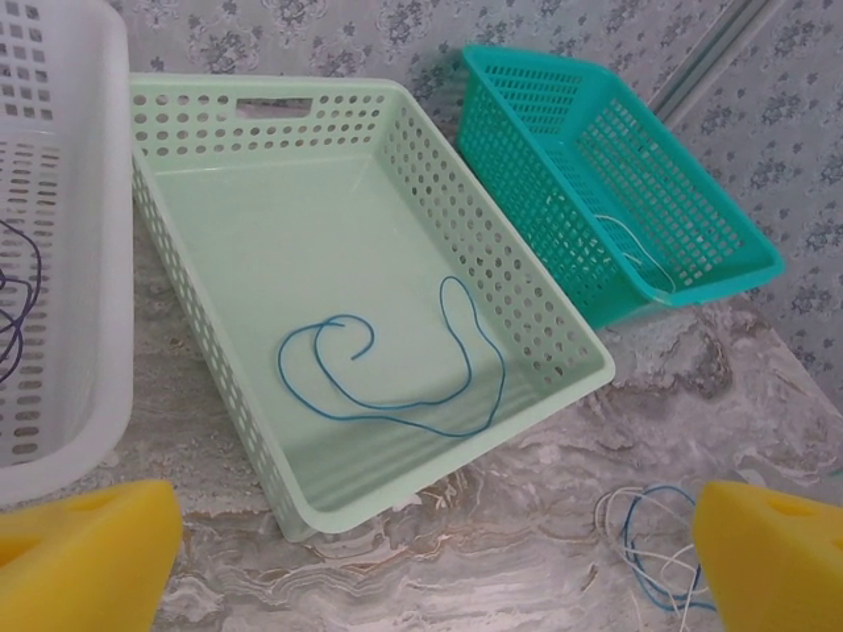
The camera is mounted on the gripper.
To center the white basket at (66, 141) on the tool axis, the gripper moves 0.282m to the left and 0.024m up.
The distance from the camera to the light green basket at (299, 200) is 0.462m.
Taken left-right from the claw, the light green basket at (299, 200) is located 0.121m to the left.
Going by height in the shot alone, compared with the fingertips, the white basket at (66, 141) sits higher.
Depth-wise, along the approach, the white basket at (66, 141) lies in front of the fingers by 0.339m.
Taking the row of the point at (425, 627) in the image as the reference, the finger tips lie above it.
